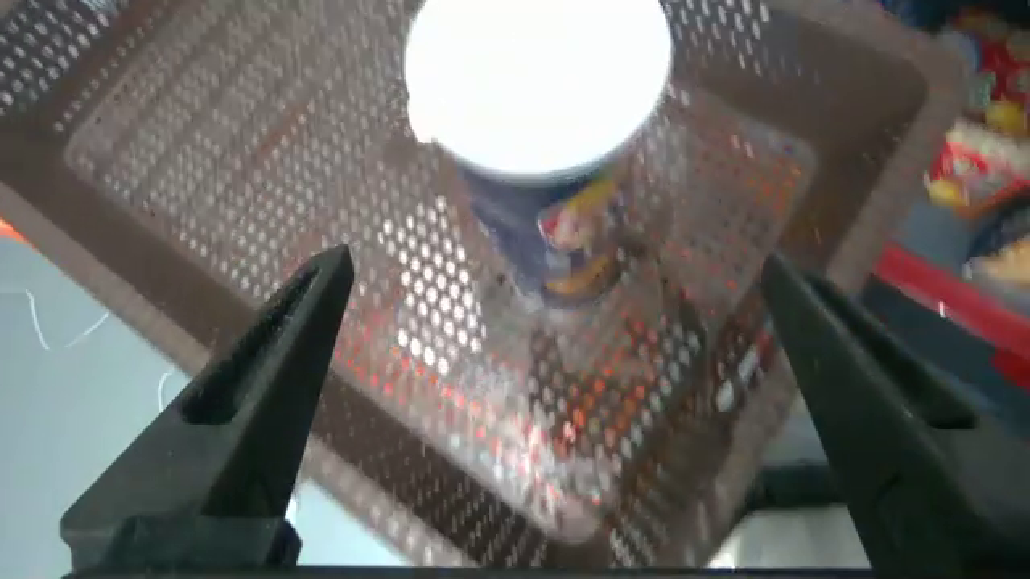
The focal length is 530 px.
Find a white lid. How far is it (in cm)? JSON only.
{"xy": [538, 73], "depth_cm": 14.5}
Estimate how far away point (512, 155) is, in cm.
14.4
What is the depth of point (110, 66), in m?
0.399
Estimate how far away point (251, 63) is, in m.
0.401
